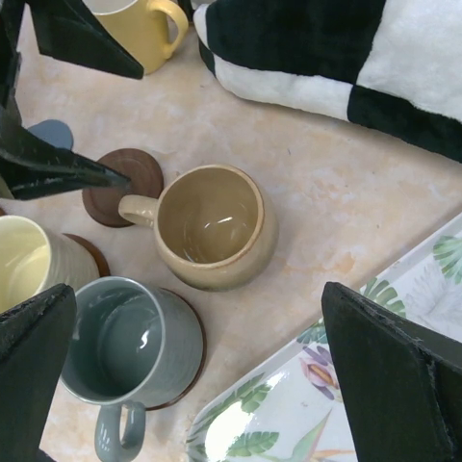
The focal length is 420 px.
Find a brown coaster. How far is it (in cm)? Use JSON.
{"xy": [128, 161], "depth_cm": 44.5}
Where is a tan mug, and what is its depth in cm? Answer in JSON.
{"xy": [210, 217], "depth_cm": 38.5}
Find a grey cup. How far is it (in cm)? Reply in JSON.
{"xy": [136, 344], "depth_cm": 37.8}
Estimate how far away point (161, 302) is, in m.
0.301
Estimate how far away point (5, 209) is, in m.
0.463
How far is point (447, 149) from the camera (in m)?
0.336
